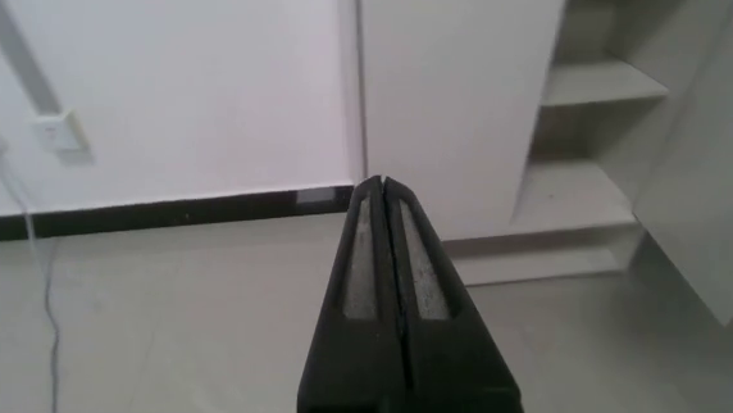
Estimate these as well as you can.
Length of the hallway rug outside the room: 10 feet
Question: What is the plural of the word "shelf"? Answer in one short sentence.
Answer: The plural of "shelf" is "shelves".

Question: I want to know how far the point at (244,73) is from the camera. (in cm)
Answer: 71.1 cm

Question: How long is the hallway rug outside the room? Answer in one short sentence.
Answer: The hallway rug is 10 feet long.

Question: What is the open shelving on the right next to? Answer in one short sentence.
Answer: The open shelving is next to a plain white panel on its left.

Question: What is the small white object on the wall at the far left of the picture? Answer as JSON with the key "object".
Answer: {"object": "wall outlet"}

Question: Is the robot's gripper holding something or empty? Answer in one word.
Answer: Empty

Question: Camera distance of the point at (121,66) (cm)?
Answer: 67.6 cm

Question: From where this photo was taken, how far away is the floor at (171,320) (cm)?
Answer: 71.4 cm

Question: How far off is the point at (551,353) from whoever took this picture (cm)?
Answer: 67.5 cm

